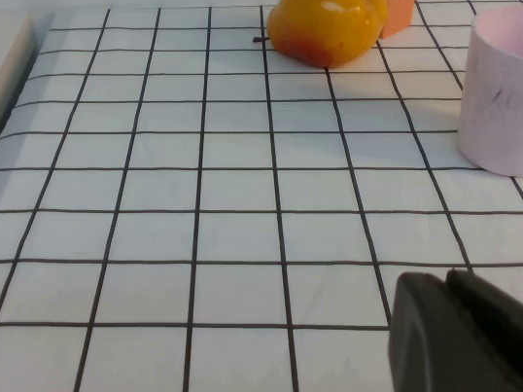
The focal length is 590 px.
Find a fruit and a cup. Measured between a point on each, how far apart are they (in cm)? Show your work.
Fruit: pixel (330, 15), depth ≈ 43.4 cm
Cup: pixel (491, 110), depth ≈ 34.1 cm
Difference in the image plane ≈ 10.8 cm
Depth difference = 43.4 - 34.1 = 9.3 cm
Straight-line distance = √(difference in the image plane² + depth difference²) = √(10.8² + 9.3²) = 14.3 cm
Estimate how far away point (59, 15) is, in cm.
55.8
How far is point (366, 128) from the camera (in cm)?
40.8
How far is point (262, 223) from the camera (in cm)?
33.9
